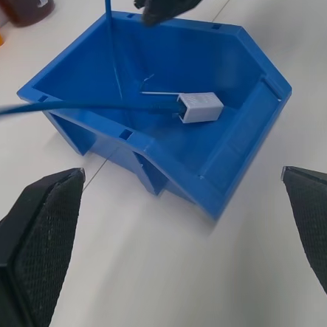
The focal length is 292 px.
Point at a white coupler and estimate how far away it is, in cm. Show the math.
Location: (201, 106)
Endpoints: (186, 108), (223, 107)
Span in pixels = sqrt((223 - 186)**2 + (108 - 107)**2) = 37 px
Physical span ~ 3.2 cm
Depth = focal length * physical span / span in pixels = 292 * 3.2 / 37 = 25.3 cm
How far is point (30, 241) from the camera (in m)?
0.063
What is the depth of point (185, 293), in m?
0.183
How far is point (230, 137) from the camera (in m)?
0.188
